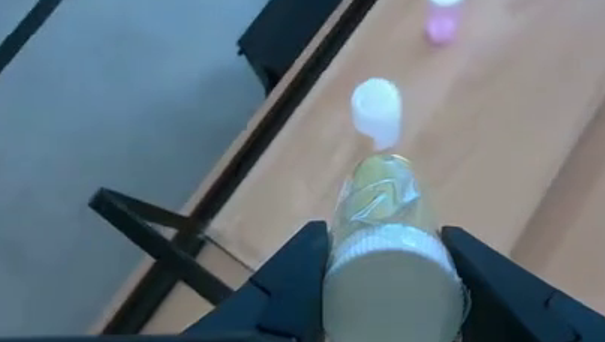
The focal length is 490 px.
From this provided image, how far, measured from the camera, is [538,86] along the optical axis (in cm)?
36.0

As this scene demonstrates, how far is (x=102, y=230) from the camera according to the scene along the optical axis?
55.77 inches

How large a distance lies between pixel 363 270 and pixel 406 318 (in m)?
0.012

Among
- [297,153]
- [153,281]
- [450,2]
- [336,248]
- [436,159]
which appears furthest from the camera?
[153,281]

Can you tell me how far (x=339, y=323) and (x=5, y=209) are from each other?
1.666 m

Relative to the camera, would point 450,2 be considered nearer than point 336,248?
No

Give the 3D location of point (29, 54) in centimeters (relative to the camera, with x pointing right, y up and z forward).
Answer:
(-88.5, 37.9, 165.3)

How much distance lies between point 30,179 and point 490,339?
1.662m

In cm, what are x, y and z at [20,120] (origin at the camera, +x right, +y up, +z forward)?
(-87.2, 15.7, 158.4)

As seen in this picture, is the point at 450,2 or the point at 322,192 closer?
the point at 450,2

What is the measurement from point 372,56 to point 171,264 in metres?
0.237

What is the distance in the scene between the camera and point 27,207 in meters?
1.488

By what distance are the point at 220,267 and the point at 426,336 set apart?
1.156 feet

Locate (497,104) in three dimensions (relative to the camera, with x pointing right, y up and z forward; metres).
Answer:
(0.152, 0.052, 0.363)

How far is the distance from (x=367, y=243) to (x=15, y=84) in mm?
1823

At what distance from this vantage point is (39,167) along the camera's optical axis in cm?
152.0

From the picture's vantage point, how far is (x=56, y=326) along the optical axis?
4.471ft

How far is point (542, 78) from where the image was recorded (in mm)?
361

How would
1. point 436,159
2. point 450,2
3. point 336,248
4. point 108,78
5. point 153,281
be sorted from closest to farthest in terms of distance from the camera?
point 336,248 < point 450,2 < point 436,159 < point 153,281 < point 108,78

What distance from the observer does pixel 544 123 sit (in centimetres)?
35.2

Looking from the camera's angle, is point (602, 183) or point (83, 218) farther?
point (83, 218)

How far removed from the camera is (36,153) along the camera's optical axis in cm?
153.7

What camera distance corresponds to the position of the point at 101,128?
1.515 m
